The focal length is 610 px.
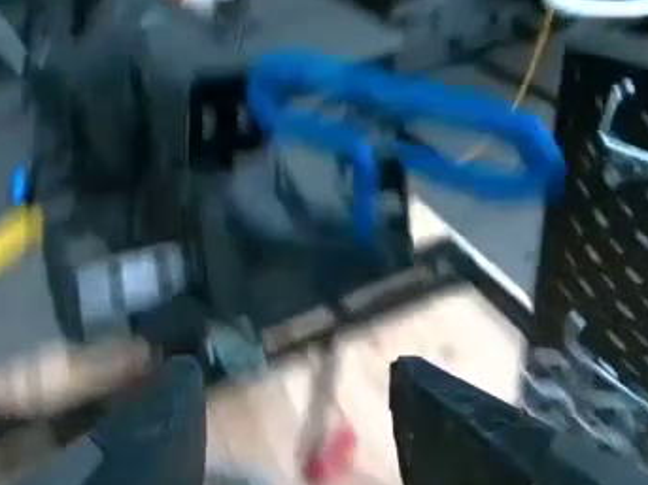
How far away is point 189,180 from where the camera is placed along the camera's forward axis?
259 mm

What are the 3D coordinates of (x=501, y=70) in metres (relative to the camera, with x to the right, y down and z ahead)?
(0.796, -0.781, 2.955)

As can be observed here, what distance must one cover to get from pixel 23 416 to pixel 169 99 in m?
0.521

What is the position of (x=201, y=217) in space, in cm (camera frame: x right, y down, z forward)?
(-4.8, -1.0, 23.5)

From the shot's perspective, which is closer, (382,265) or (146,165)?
(382,265)

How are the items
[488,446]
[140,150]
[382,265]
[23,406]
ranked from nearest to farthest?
[488,446] < [382,265] < [140,150] < [23,406]

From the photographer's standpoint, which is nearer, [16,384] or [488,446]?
[488,446]

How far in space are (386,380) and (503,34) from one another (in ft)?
9.580

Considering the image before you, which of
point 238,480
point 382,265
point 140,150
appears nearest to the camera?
point 382,265

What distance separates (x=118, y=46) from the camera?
0.937 ft

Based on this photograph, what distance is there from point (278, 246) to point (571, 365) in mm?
275

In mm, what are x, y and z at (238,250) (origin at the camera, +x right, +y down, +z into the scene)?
(-33, 3, 236)

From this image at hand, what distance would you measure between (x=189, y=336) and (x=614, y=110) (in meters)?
0.487

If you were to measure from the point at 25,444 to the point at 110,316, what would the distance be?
558mm

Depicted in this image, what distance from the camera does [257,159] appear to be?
270 millimetres

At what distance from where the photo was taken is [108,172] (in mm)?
293

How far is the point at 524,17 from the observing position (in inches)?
130.74

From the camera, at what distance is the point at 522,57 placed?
9.909 ft

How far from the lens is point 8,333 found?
201.9cm

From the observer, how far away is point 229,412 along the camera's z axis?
0.698 m

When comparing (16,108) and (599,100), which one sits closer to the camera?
(599,100)

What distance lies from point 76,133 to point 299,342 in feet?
1.687

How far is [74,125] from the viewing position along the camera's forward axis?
0.934ft
